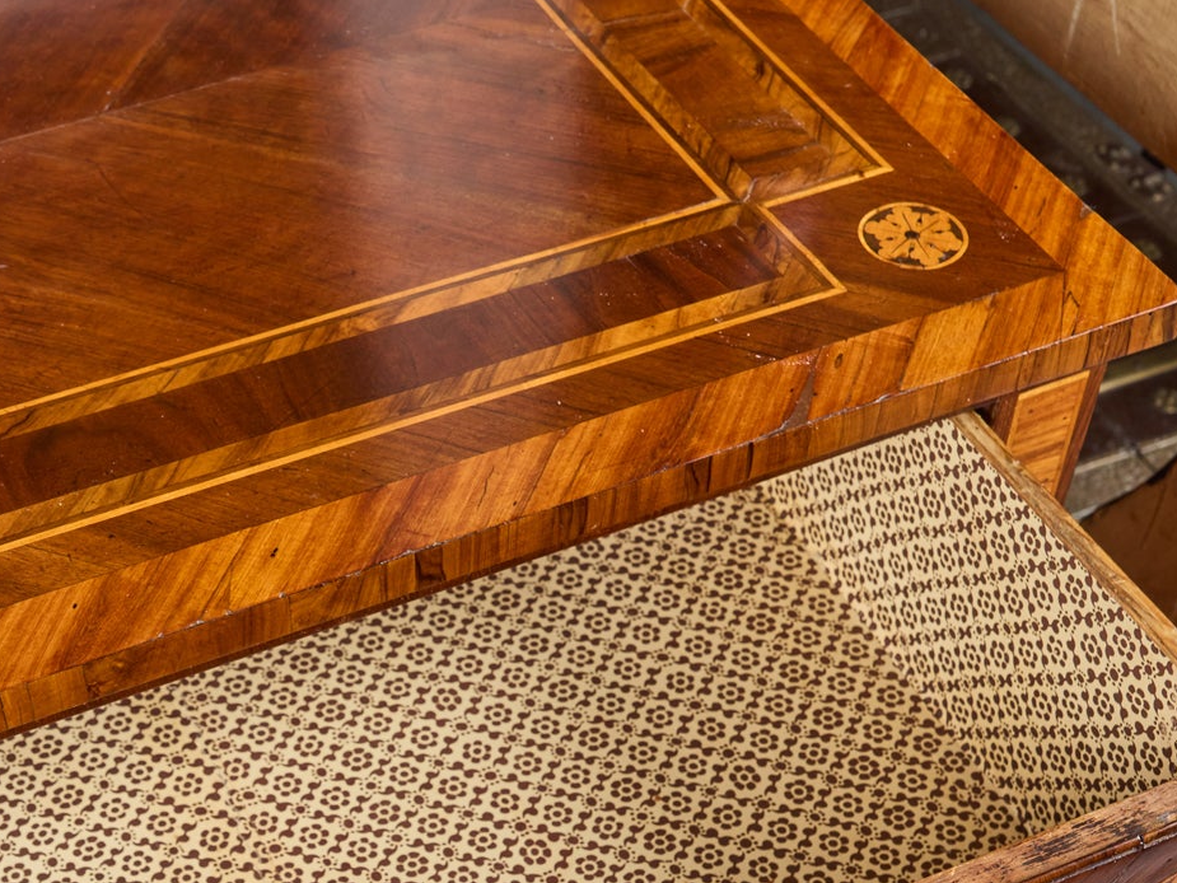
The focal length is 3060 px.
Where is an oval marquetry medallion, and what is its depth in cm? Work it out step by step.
Location: (914, 236)
Opposite edges: (860, 227), (967, 243)
Size in pixels = √((967 - 860)² + (243 - 227)²) = 108 px
Real size ≈ 5.3 cm
Distance = focal length × real size / size in pixels = 3060 × 5.3 / 108 = 150.2 cm
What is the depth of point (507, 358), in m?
1.46
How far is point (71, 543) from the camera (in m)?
1.40
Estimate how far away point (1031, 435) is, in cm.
154.4
